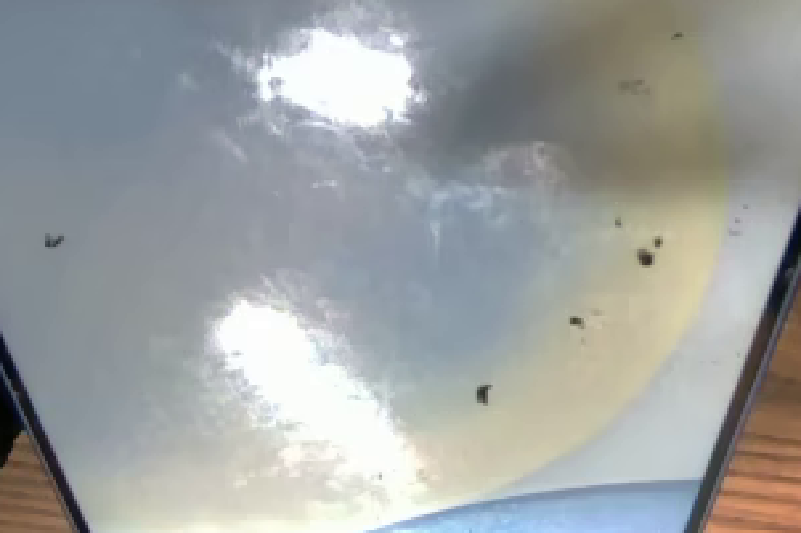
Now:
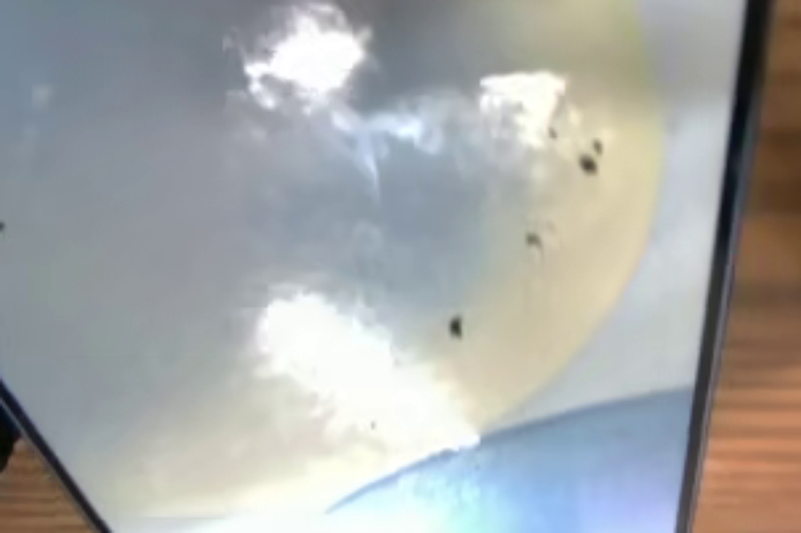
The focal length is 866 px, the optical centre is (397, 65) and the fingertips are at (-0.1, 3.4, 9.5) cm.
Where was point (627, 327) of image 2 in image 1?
[649, 415]
